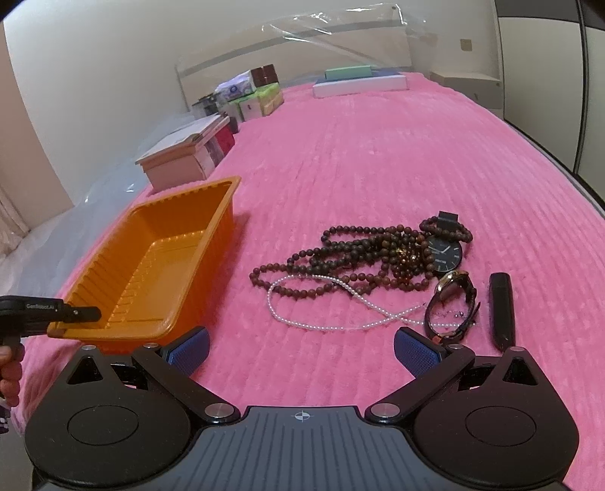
> Which has more distance from the camera: pixel [279, 478] or pixel [142, 79]?
Pixel [142, 79] sits farther back.
> Tell me the distance from the camera to pixel [372, 23].
Its depth is about 1.304 m.
> Estimate the distance between the camera and pixel [494, 256].
I'd say 0.247 m.
> What's the depth of pixel [301, 84] in this frame?
1.504 m or so.
> What's the depth of pixel [141, 377] in this frame?
Approximately 0.075 m.
> Report the depth value at pixel [424, 140].
Roughly 0.484 m from the viewpoint.
